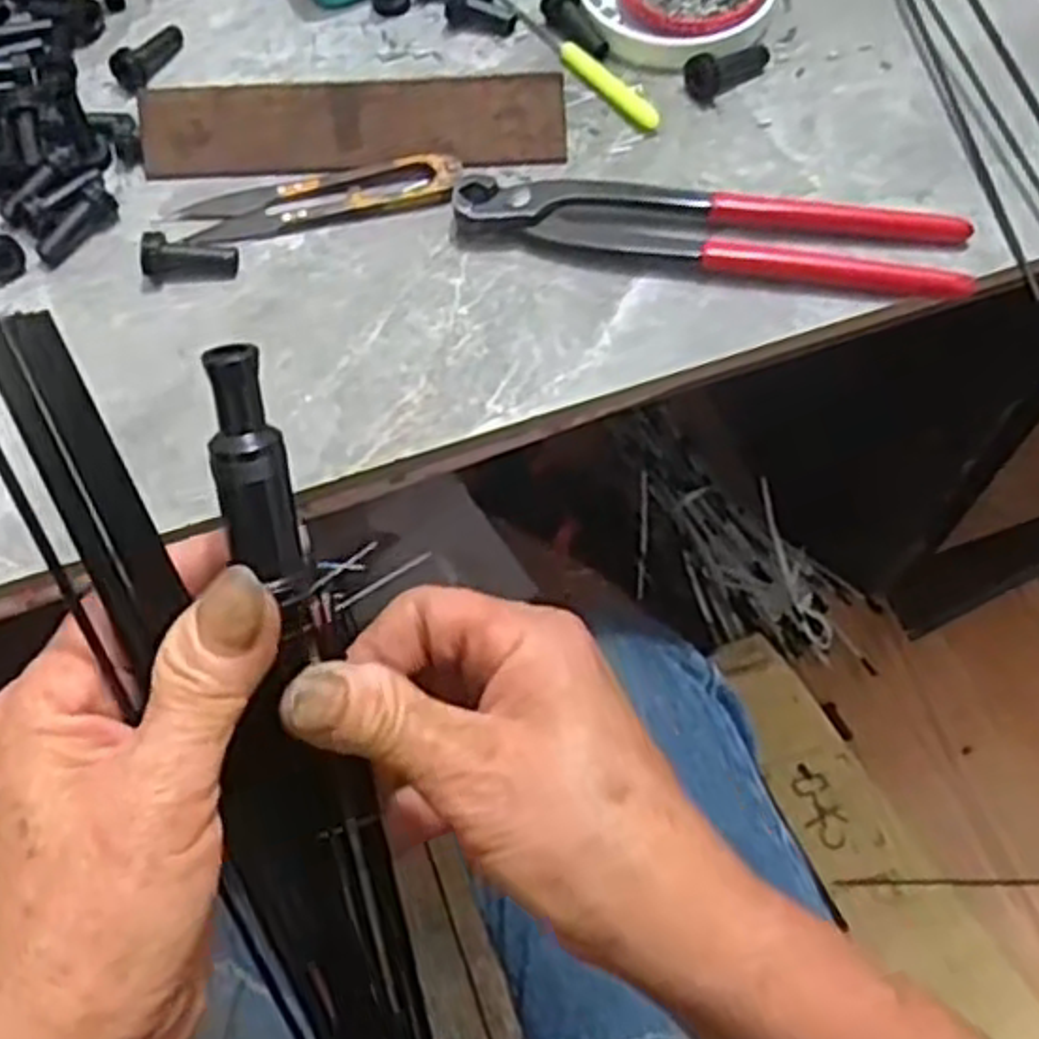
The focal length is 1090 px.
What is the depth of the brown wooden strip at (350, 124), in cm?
46.3
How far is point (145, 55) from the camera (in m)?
0.49
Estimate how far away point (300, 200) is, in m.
0.45
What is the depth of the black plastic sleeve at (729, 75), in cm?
47.4
